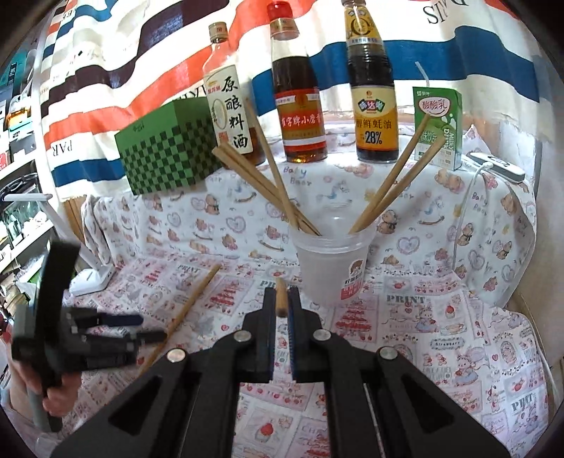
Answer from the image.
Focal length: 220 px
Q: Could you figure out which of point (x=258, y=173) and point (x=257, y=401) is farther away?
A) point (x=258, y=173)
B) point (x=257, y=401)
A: A)
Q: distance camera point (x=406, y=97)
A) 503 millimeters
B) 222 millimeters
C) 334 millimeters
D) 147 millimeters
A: B)
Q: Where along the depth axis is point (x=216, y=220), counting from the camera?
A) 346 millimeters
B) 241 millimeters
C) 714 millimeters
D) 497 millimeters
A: A)
